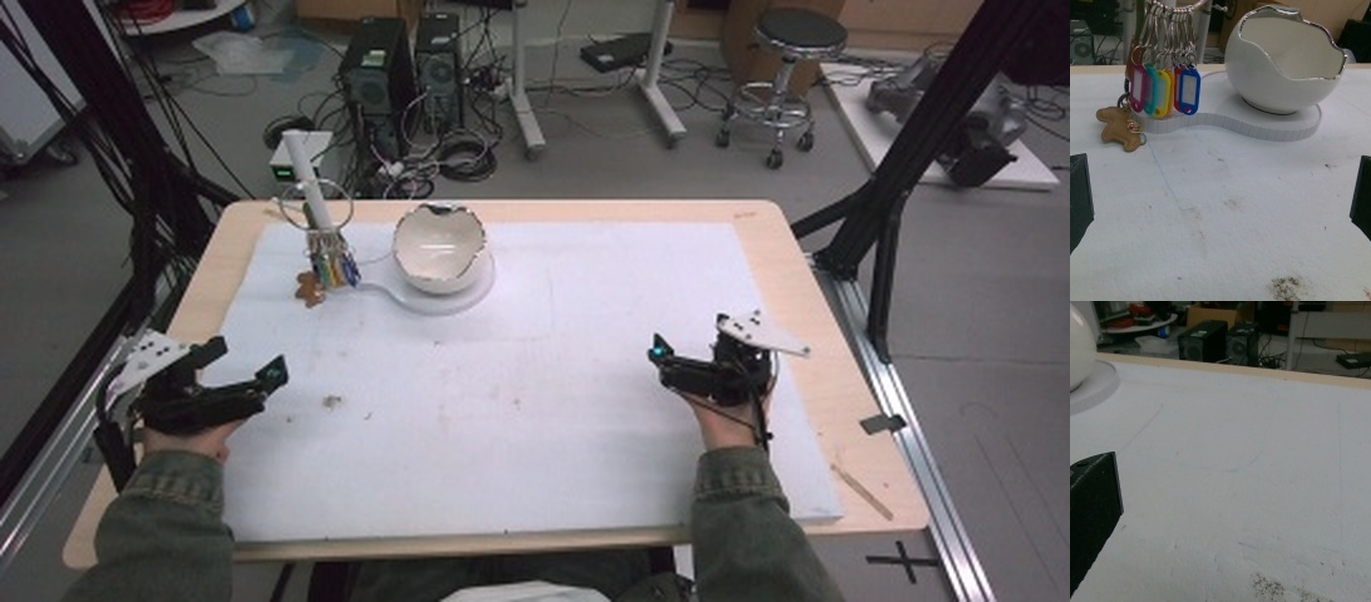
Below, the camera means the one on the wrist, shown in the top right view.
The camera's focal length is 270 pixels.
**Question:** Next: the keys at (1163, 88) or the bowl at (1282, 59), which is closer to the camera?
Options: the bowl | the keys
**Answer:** the keys

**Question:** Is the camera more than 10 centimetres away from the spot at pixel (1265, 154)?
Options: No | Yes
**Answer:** Yes

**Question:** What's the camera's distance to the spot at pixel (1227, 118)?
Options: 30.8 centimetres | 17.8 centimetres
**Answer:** 30.8 centimetres

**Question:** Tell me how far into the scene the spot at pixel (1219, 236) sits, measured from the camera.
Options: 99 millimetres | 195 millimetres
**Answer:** 195 millimetres

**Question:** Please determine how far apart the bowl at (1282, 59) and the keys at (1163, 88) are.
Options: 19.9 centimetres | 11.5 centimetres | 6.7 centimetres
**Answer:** 19.9 centimetres

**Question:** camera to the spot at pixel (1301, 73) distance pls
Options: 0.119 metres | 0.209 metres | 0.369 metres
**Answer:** 0.369 metres

